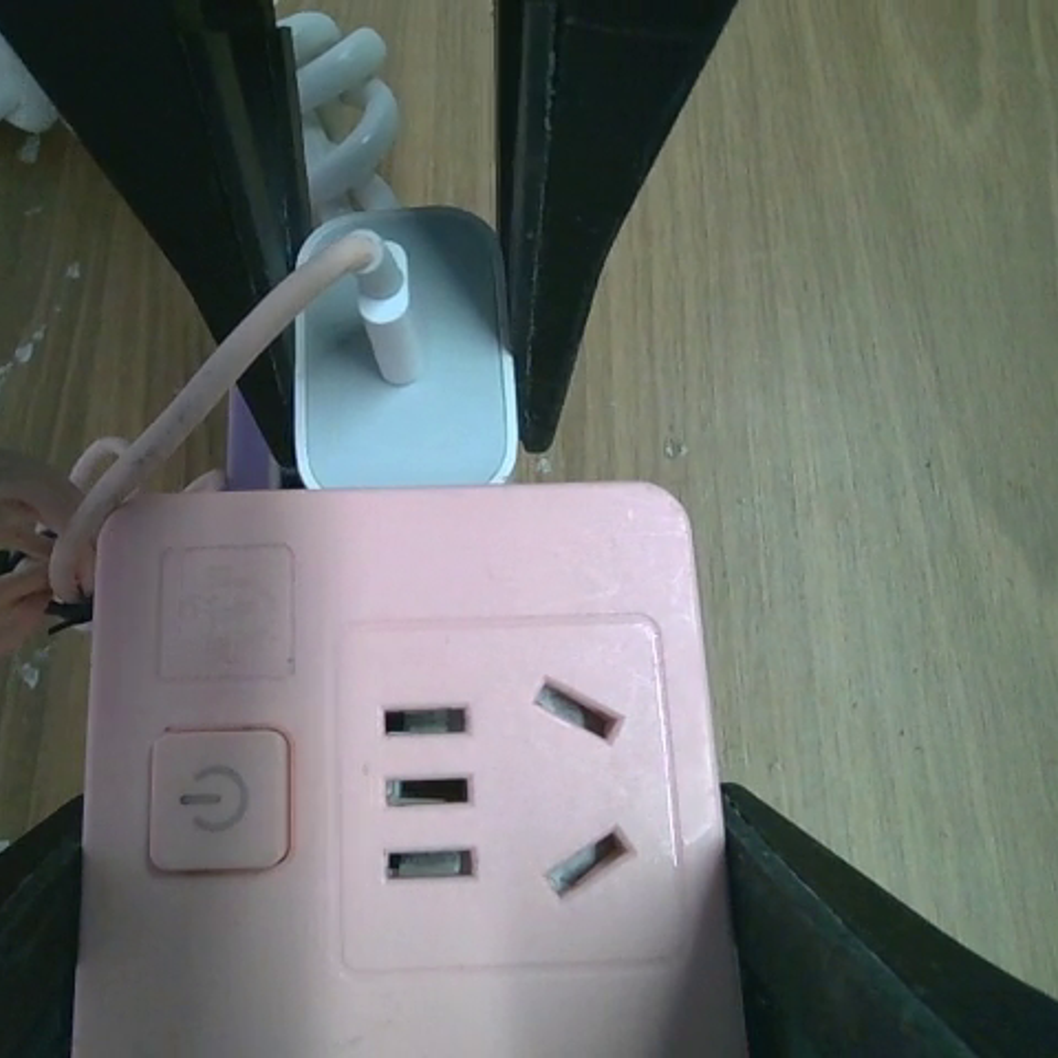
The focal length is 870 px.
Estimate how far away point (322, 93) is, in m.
0.203
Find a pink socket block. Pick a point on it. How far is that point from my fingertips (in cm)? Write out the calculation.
Where the fingertips would meet: pixel (413, 848), depth ≈ 9.5 cm
Pink socket block: pixel (402, 776), depth ≈ 7.9 cm
Forward = object depth - fingertip depth = 7.9 - 9.5 = -1.6 cm
Right of the fingertips ≈ -0.1 cm
Down from the fingertips ≈ -1.2 cm
Straight-line distance = sqrt(forward^2 + right^2 + down^2) = sqrt((-1.6)^2 + (-0.1)^2 + (-1.2)^2) = 2.0 cm
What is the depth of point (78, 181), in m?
0.212
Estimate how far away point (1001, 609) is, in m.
0.170
